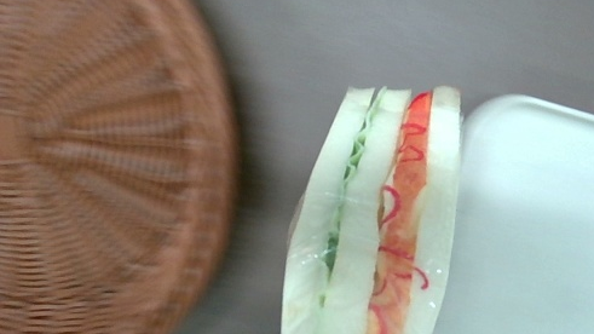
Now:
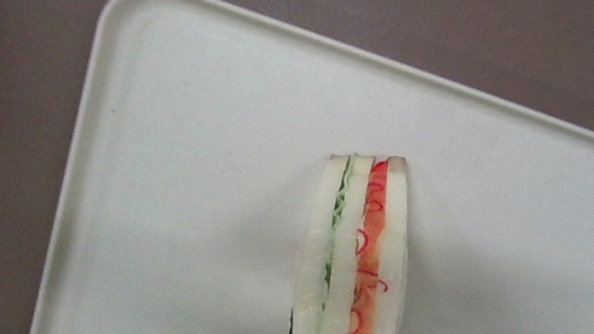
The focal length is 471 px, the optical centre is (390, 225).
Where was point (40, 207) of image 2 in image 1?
hidden
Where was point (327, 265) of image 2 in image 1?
moved
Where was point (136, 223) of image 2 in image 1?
[468, 305]
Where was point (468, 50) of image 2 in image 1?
out of view
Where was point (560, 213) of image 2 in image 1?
out of view
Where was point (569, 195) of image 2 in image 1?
out of view
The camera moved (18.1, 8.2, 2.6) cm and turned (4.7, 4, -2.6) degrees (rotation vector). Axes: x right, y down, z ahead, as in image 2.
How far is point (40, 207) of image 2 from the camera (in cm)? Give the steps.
Match in image 1: hidden, so can't triangulate
Depth by eye ≈ 28.1 cm
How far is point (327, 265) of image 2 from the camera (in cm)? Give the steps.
Match in image 1: it moved, so can't triangulate
Depth by eye ≈ 22.7 cm
